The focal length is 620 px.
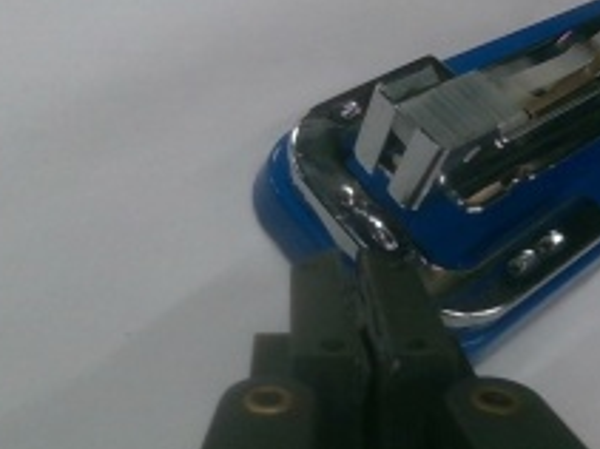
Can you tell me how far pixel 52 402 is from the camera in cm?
9.6

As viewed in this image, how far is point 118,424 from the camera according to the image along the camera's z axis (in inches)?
3.78

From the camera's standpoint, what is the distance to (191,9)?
0.506 ft

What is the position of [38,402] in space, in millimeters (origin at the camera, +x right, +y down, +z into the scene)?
(-42, 28, 96)

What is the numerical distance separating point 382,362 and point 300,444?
0.055ft

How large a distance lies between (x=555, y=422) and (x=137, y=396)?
65mm

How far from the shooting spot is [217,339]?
10.7 cm

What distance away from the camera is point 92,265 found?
111mm

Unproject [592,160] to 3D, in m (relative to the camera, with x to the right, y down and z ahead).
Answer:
(0.059, -0.013, 0.126)

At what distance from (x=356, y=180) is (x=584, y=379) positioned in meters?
0.058

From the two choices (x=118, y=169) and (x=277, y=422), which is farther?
(x=118, y=169)

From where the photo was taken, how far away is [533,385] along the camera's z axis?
114mm

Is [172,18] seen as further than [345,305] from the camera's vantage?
Yes

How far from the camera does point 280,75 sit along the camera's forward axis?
0.147 meters

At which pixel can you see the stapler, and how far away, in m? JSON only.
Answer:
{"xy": [592, 149], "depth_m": 0.125}

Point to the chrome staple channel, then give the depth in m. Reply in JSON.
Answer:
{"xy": [481, 123], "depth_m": 0.094}

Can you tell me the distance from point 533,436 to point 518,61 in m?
0.082

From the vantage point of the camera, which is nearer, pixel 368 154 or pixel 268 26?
pixel 368 154

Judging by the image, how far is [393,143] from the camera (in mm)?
94
